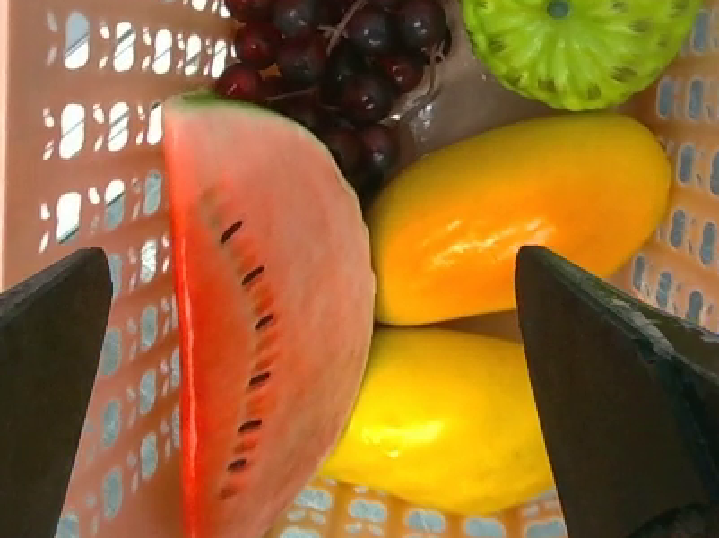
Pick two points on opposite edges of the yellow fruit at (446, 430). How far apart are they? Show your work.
Actual span ≈ 6.2 cm
Endpoints: (428, 507), (469, 334)
Apparent span = sqrt((469 - 428)^2 + (507 - 334)^2) = 178 px
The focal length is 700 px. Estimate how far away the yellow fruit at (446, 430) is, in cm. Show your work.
Distance = focal length * actual span / apparent span = 700 * 6.2 / 178 = 24.4 cm
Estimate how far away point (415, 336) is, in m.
0.26
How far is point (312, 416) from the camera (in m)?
0.23
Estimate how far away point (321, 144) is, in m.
0.23
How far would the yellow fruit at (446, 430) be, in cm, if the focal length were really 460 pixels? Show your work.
Distance = focal length * actual span / apparent span = 460 * 6.2 / 178 = 16.0 cm
